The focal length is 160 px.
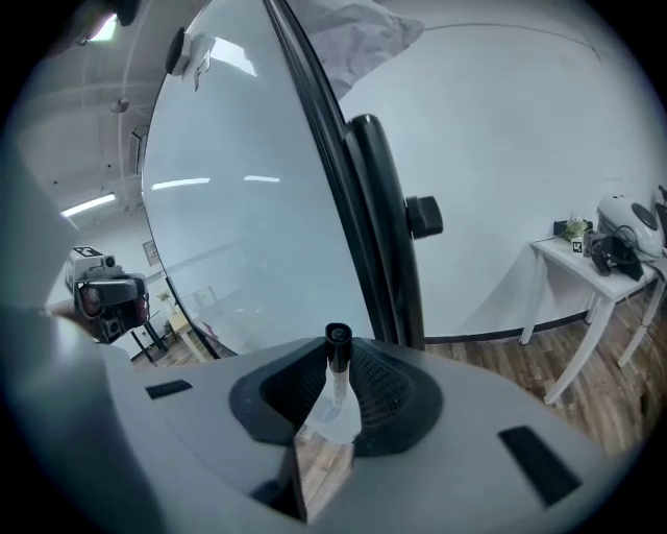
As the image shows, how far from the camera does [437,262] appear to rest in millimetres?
866

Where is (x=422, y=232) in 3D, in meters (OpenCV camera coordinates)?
(0.045, -0.017, 0.076)

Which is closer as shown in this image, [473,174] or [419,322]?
[419,322]

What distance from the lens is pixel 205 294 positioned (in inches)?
12.29

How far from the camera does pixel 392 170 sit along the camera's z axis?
0.069 m

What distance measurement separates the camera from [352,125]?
0.063 meters

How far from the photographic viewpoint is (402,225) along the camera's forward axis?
77 mm

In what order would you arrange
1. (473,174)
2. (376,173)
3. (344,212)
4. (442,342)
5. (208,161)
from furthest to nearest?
(442,342) > (473,174) > (208,161) > (344,212) > (376,173)

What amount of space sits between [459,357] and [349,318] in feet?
4.306

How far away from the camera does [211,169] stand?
0.144 metres

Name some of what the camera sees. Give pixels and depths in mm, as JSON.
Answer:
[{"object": "black cap", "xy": [338, 337], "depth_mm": 105}]

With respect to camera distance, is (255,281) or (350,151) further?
(255,281)

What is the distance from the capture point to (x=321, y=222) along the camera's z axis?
0.112 metres

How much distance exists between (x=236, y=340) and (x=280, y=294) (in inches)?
11.91

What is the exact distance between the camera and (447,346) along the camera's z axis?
3.234 ft

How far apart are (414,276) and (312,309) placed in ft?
0.342

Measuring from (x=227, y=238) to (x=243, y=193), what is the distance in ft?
0.232

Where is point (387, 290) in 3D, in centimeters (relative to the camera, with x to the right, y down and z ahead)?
(3.3, 1.7, 9.9)
